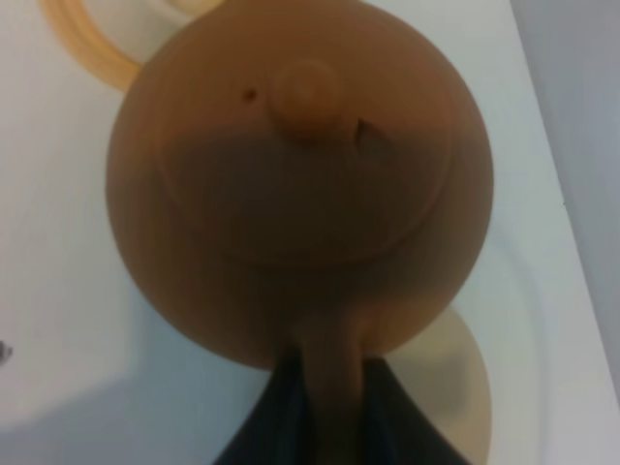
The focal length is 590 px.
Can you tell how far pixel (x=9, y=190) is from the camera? 16.6 centimetres.
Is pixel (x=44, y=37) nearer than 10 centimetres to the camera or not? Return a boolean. False
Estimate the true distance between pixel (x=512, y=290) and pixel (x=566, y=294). 4.9 centimetres.
